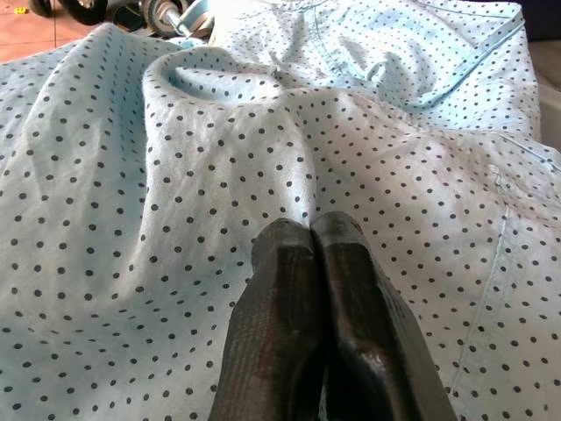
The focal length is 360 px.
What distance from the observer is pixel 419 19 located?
0.739 ft

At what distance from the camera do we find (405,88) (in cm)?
22.0

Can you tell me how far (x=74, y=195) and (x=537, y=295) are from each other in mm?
143

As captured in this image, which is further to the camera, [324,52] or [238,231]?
[324,52]

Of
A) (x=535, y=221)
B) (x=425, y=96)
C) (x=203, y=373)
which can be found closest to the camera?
(x=203, y=373)

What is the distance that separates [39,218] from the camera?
92 millimetres

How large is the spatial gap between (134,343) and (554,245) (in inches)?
5.36

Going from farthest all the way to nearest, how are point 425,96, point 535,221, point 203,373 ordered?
point 425,96 > point 535,221 > point 203,373

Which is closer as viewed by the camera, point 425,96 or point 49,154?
point 49,154

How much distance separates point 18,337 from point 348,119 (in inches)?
5.02

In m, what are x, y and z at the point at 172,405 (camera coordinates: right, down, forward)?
(-0.027, 0.050, 0.088)

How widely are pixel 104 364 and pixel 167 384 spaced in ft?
0.061

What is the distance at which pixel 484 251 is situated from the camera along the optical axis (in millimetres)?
121

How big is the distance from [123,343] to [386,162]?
0.106 metres

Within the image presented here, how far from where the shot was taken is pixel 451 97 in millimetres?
211

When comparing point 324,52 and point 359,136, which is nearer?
point 359,136

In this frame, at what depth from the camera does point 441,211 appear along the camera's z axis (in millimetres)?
124

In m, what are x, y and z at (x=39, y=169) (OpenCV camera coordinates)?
(-0.067, -0.010, 0.097)

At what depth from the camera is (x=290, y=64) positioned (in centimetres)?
22.7

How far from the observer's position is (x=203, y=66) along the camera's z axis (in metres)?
0.157

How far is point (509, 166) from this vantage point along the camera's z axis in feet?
0.475

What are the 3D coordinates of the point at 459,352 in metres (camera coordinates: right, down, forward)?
(0.054, 0.044, 0.106)
